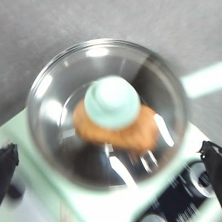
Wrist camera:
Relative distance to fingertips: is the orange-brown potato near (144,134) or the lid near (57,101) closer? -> The orange-brown potato
